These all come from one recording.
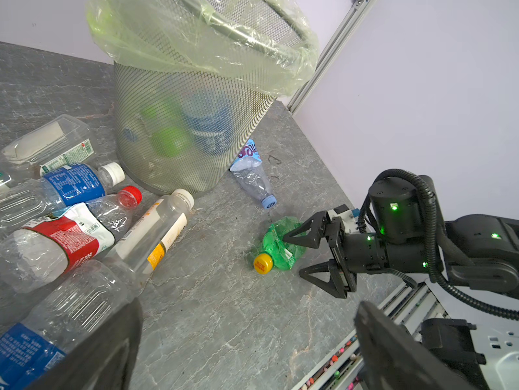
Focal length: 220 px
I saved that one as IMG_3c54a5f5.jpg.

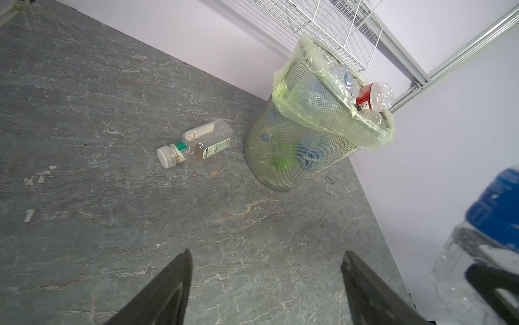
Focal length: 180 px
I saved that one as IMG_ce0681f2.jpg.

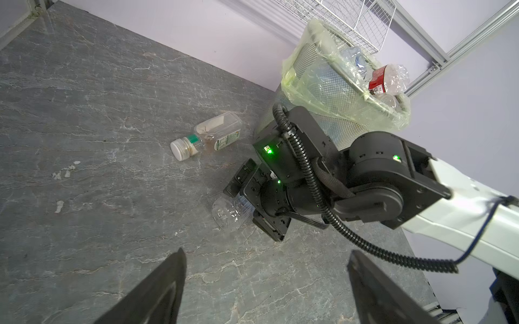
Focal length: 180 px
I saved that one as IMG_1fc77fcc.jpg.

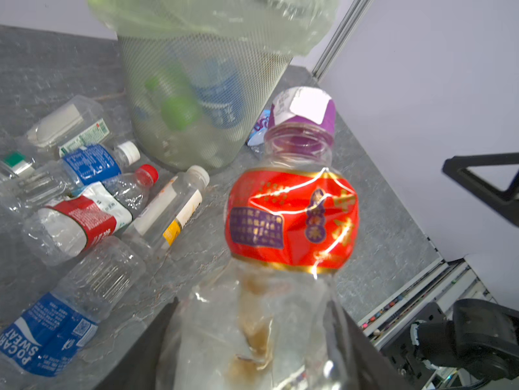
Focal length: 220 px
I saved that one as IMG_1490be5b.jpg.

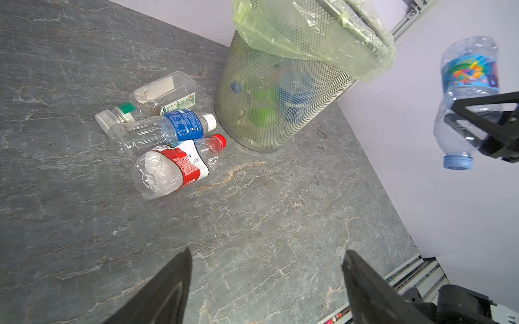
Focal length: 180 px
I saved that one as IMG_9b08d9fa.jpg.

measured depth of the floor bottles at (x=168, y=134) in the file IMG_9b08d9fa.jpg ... 11.0 inches
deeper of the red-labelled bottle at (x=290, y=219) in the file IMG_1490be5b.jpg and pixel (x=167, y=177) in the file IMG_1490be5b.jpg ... pixel (x=167, y=177) in the file IMG_1490be5b.jpg
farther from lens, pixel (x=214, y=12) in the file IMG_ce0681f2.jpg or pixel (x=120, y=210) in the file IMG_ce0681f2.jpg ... pixel (x=214, y=12) in the file IMG_ce0681f2.jpg
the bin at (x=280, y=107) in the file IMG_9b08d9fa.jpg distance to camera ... 12.9 inches
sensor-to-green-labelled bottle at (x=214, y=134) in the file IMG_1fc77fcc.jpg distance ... 15.6 inches
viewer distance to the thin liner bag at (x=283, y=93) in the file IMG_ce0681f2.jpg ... 13.2 inches
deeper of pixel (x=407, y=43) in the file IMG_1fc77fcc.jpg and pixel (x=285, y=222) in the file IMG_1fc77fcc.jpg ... pixel (x=407, y=43) in the file IMG_1fc77fcc.jpg
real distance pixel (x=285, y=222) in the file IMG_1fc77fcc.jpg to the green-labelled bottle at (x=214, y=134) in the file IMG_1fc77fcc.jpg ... 9.0 inches
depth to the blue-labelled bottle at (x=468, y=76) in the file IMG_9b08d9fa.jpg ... 10.5 inches
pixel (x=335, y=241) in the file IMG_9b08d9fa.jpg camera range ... 16.8 inches
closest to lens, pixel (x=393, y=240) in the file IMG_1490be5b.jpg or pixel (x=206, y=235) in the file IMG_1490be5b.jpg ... pixel (x=206, y=235) in the file IMG_1490be5b.jpg
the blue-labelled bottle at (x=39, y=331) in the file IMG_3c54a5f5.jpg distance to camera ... 7.1 inches
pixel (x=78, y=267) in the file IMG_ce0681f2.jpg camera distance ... 9.5 inches
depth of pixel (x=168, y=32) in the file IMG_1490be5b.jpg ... 7.9 inches
